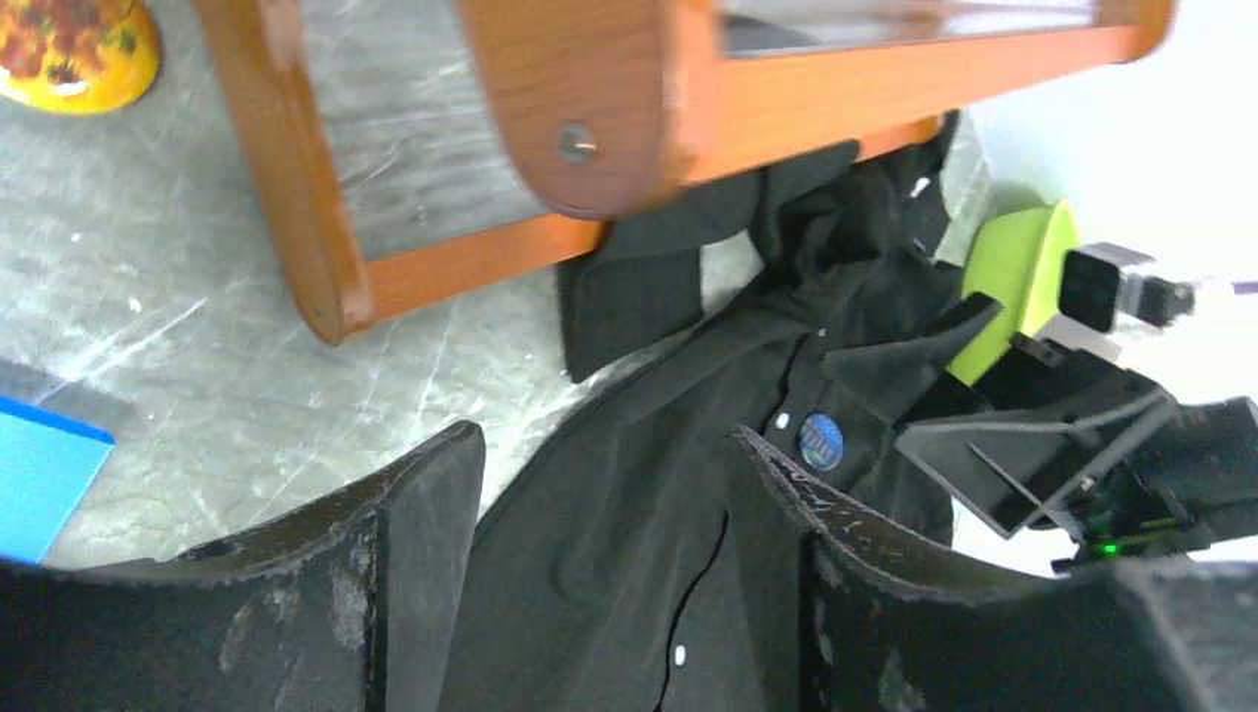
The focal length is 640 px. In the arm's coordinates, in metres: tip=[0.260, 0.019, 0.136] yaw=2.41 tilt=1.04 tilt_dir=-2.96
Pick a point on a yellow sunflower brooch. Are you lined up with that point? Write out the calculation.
Yellow sunflower brooch: at (67, 52)
Going straight down, the gripper lands at: (361, 371)
Error right in the picture ≈ -0.078 m
Error up in the picture ≈ 0.091 m
Picture right, in the arm's axes = (cos(yaw), sin(yaw)) = (cos(2.41), sin(2.41)) = (-0.744, 0.668)
Picture up, in the arm's axes = (-sin(yaw), cos(yaw)) = (-0.668, -0.744)
Move = error right × picture right + error up × picture up = -0.078 × (-0.744, 0.668) + 0.091 × (-0.668, -0.744) = (-0.003, -0.120) m
Target = tip + move = (0.260, 0.019) + (-0.003, -0.120) = (0.257, -0.101) m
Length of the move = √((-0.003)² + (-0.120)²) = 0.120 m
Lined up (within 0.02 m)? 0.120 ≥ 0.02, so no
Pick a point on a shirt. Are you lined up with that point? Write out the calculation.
Shirt: at (623, 549)
Going straight down, the gripper lands at: (361, 371)
Error right in the picture ≈ 0.127 m
Error up in the picture ≈ -0.105 m
Picture right, in the arm's axes = (cos(yaw), sin(yaw)) = (cos(2.41), sin(2.41)) = (-0.744, 0.668)
Picture up, in the arm's axes = (-sin(yaw), cos(yaw)) = (-0.668, -0.744)
Move = error right × picture right + error up × picture up = 0.127 × (-0.744, 0.668) + (-0.105) × (-0.668, -0.744) = (-0.024, 0.163) m
Target = tip + move = (0.260, 0.019) + (-0.024, 0.163) = (0.236, 0.182) m
Length of the move = √((-0.024)² + 0.163²) = 0.165 m
Lined up (within 0.02 m)? 0.165 ≥ 0.02, so no
